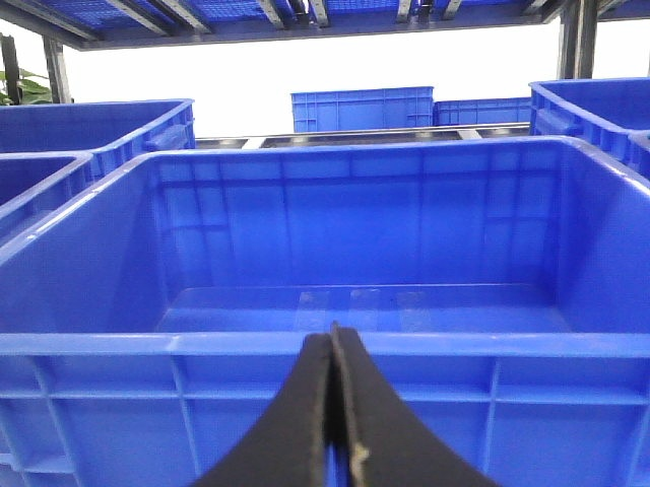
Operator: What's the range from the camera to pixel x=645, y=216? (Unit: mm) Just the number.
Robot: 342
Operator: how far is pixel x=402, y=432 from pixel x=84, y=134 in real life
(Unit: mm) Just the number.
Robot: 903
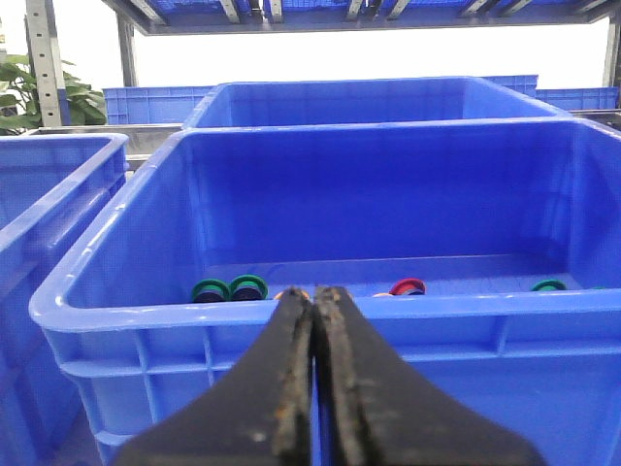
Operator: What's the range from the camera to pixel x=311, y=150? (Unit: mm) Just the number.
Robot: 496
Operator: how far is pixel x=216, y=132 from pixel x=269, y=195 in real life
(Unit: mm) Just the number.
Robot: 86
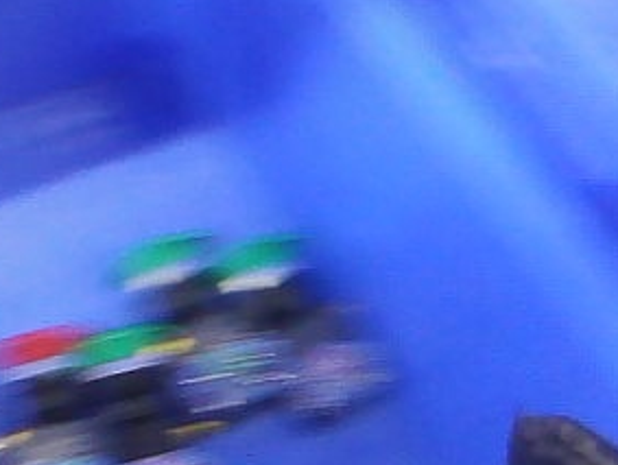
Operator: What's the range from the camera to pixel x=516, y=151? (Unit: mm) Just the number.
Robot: 319
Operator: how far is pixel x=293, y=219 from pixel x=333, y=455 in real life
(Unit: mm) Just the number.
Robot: 100
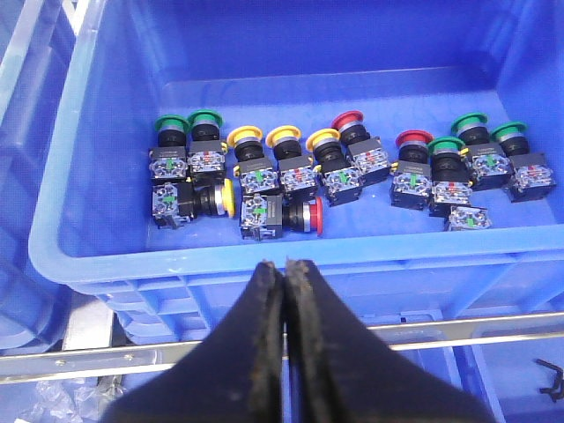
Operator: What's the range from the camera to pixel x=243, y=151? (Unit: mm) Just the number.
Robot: 437
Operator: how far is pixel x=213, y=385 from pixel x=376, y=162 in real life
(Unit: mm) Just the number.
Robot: 387
